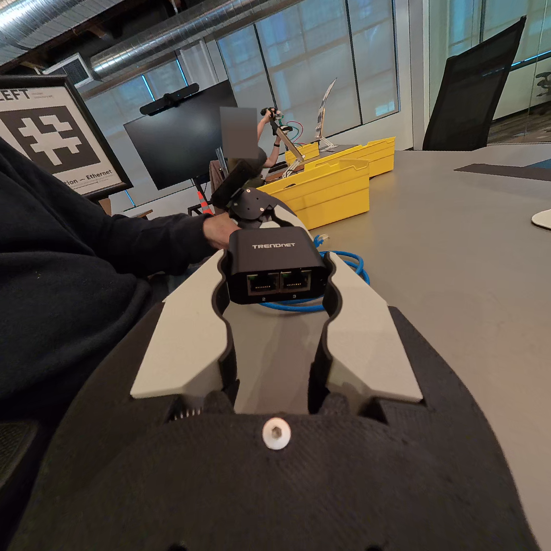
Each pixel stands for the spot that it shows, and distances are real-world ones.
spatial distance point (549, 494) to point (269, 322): 23 centimetres
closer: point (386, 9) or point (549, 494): point (549, 494)
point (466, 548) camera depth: 4 centimetres
